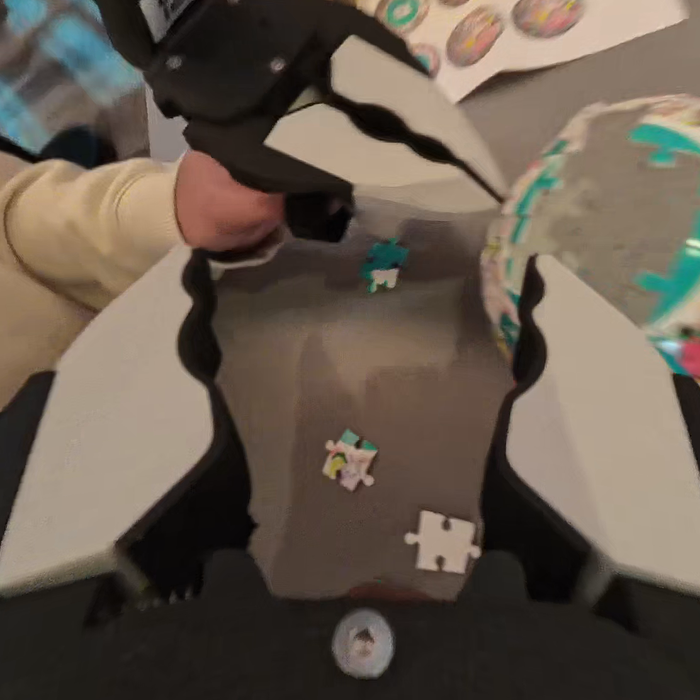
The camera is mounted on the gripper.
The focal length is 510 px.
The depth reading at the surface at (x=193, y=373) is 9 cm.
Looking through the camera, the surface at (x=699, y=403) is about 8 cm away.
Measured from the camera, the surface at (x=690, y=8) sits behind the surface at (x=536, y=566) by 19 cm.
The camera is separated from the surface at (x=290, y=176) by 19 cm.
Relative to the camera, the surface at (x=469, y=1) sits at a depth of 34 cm.
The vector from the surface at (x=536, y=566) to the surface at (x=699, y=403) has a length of 4 cm.
